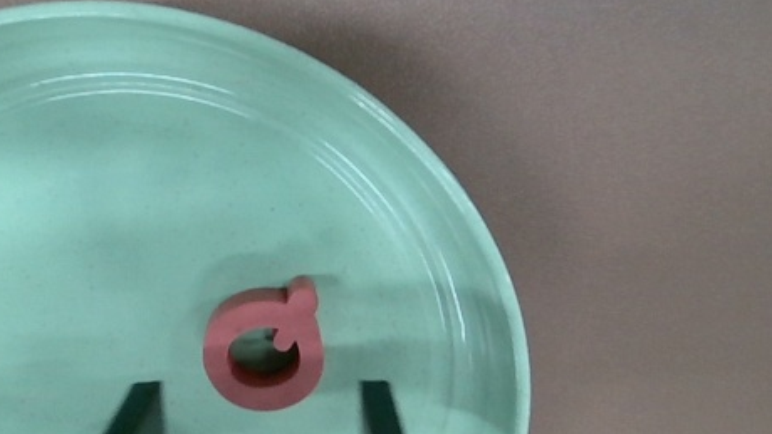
Operator: Work out how far the pinkish red letter at 260,349 is from the camera's viewpoint.
(A) 17.5 cm (B) 9.3 cm
Robot: A
Operator: Edge to edge, how wide is the pinkish red letter at 260,349?
(A) 1.5 cm (B) 3.1 cm
Robot: B
Operator: Quick one: depth of the pale green plate at 14,206?
(A) 16.5 cm (B) 25.7 cm (C) 10.6 cm (D) 6.8 cm
Robot: A
